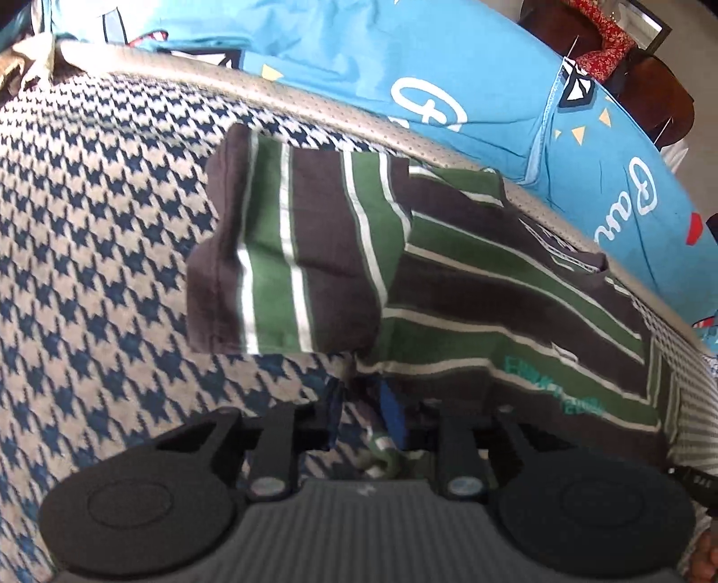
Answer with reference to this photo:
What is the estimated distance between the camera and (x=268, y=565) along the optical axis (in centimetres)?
3.9

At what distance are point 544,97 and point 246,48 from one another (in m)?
0.30

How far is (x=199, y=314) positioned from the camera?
15.6cm

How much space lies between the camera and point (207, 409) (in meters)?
0.14

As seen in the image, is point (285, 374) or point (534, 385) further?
point (534, 385)

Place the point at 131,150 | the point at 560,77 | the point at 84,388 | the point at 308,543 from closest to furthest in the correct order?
1. the point at 308,543
2. the point at 84,388
3. the point at 131,150
4. the point at 560,77

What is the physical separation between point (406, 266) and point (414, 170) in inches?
3.77

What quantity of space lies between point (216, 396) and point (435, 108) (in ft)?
0.99

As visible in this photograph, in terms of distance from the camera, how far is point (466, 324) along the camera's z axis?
0.681 feet

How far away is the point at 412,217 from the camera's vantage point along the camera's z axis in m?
0.23

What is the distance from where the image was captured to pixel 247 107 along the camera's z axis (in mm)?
237

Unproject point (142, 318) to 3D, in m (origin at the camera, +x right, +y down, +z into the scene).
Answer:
(-0.115, 0.005, 0.145)

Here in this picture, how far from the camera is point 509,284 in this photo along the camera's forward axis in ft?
0.78

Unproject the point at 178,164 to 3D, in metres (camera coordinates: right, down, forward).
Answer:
(-0.128, -0.099, 0.187)

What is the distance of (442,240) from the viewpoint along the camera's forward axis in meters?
0.23

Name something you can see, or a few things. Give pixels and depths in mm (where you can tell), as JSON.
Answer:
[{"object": "houndstooth mat", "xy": [90, 224], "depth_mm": 149}, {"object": "dark wooden chair", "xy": [651, 90]}]

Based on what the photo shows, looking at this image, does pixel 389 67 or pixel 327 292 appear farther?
pixel 389 67

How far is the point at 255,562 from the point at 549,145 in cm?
38.8
